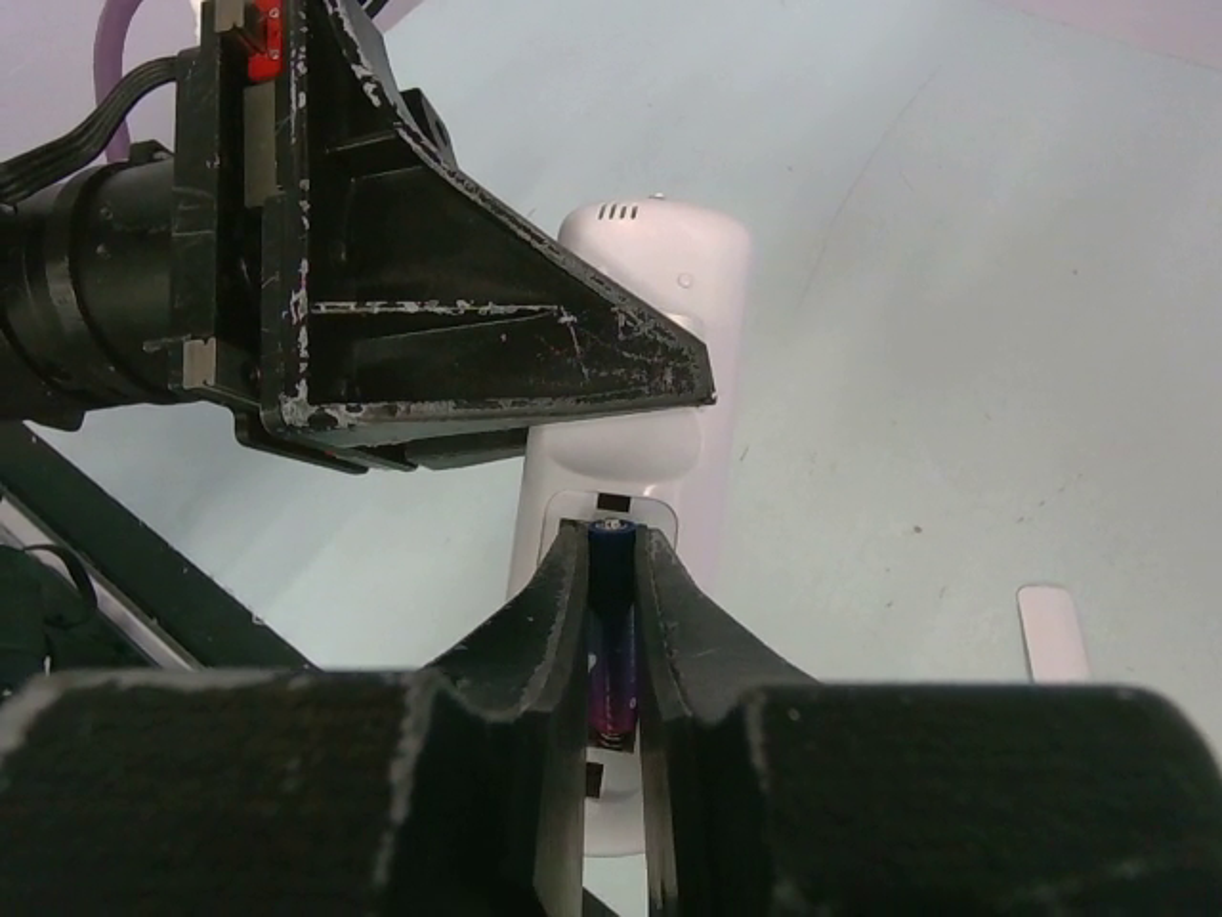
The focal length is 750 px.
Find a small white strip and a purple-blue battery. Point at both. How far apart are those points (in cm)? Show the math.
Small white strip: pixel (1045, 606), depth ≈ 38.9 cm
Purple-blue battery: pixel (613, 535), depth ≈ 14.1 cm
Gap across the image ≈ 23.3 cm
Depth gap = 38.9 - 14.1 = 24.8 cm
Distance = √(gap across the image² + depth gap²) = √(23.3² + 24.8²) = 34.0 cm
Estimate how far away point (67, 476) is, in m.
0.47
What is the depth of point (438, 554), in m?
0.43
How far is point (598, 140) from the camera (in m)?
0.56
